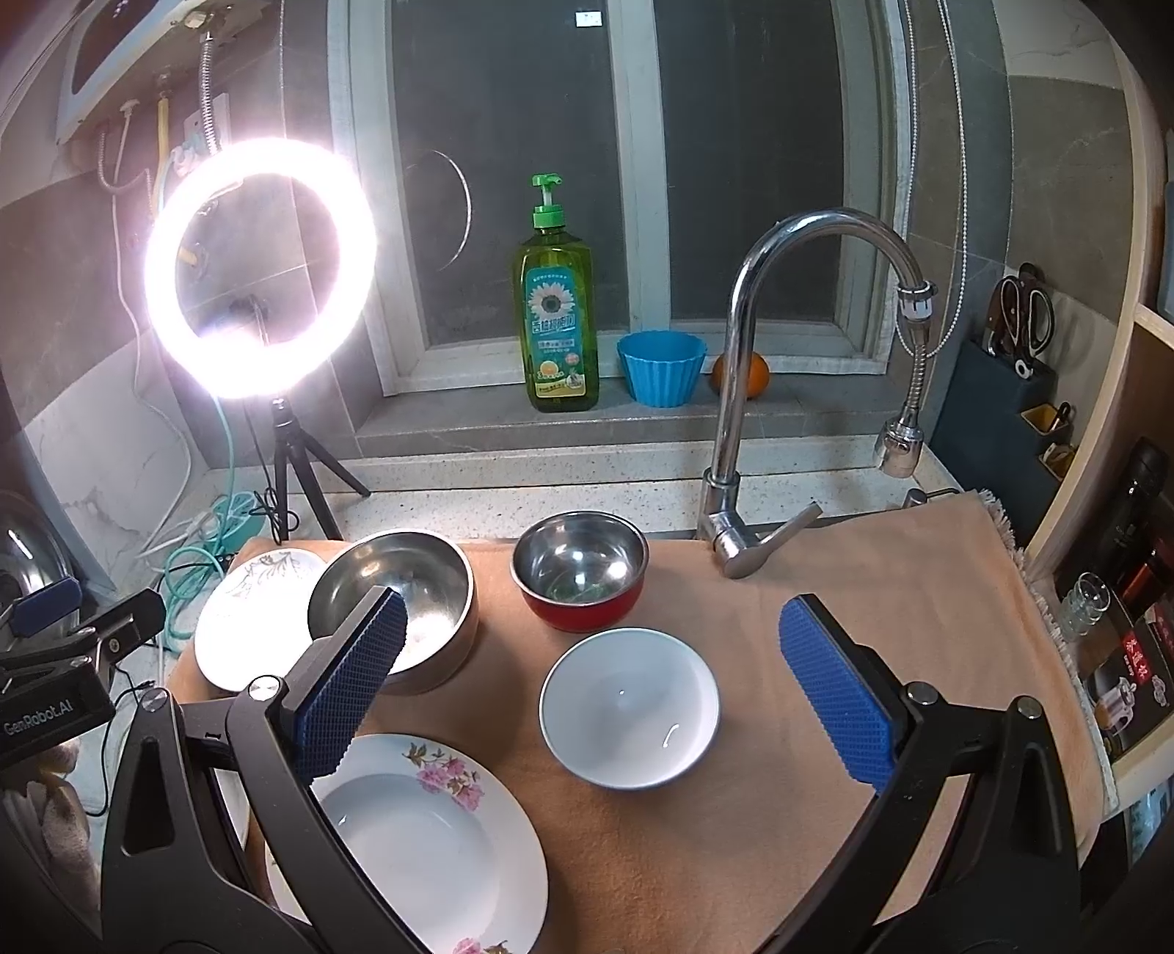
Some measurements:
greater camera distance (the soap bottle seen at (558,324), the steel bowl seen at (431,602)) = The soap bottle
breadth of the blue cup seen at (660,366) = 3.7 inches
measured depth of the red bowl seen at (580,568) = 15.2 inches
shallower of the white bowl seen at (628,715) and the blue cup seen at (660,366) = The white bowl
the white bowl seen at (628,715) to the faucet seen at (729,438) straight line = 9.2 inches
